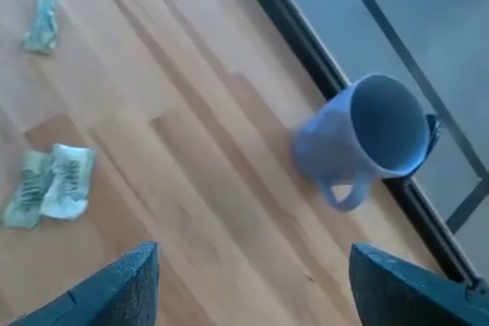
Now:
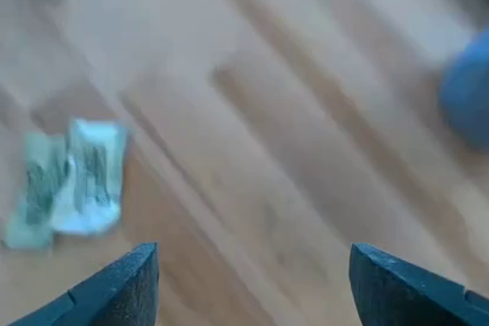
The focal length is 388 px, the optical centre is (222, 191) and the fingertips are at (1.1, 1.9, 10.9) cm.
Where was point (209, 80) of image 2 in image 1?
[148, 125]
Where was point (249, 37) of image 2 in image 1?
[176, 99]
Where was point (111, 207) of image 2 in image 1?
[81, 202]
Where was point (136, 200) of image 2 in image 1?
[97, 198]
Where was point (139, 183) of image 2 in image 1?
[99, 188]
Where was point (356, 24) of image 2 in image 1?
[244, 100]
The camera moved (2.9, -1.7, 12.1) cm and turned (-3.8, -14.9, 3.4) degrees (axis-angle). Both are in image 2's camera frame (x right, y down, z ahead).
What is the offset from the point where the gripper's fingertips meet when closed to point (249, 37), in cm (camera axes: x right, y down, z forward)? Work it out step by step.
Same point in image 1: (176, 99)
Lens distortion: small
With the camera's turn undone = (176, 99) rotated by (3.8, 14.9, -3.4) degrees = (271, 71)
Disparity in y = 71 - 37 = 34 px
Pixels from centre = 71 - 191 = -120 px
Depth = (focal length * move down - pixels from centre * move ahead) / disparity = (388 * (-1.7) - (-120) * 12.1) / 34 = (-659.6 - (-1452)) / 34 = 792.4 / 34 = 23.3 cm
Right of the camera = (x - centre x) * depth / focal length = (249 - 222) * 23.3 / 388 = 1.6 cm
Down from the camera = (y - centre y) * depth / focal length = (37 - 191) * 23.3 / 388 = -9.2 cm
Offset = (right, down, depth) - fingertips = (1.6, -9.2, 23.3) - (1.1, 1.9, 10.9) = (0.5, -11.1, 12.4) cm
Is that point where the fingertips would close? no
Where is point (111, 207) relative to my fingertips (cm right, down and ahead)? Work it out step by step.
Same point in image 1: (81, 202)
Lens distortion: small
With the camera's turn undone = (81, 202) rotated by (3.8, 14.9, -3.4) degrees = (188, 181)
Disparity in x = 188 - 111 = 77 px
Pixels from centre = 188 - 222 = -34 px
Depth = (focal length * move right - pixels from centre * move ahead) / disparity = (388 * 2.9 - (-34) * 12.1) / 77 = (1125.2 - (-411.4)) / 77 = 1536.6 / 77 = 20.0 cm
Right of the camera = (x - centre x) * depth / focal length = (111 - 222) * 20.0 / 388 = -5.7 cm
Down from the camera = (y - centre y) * depth / focal length = (207 - 191) * 20.0 / 388 = 0.8 cm
Offset = (right, down, depth) - fingertips = (-5.7, 0.8, 20.0) - (1.1, 1.9, 10.9) = (-6.8, -1.1, 9.1) cm
Is that point where the fingertips would close? no
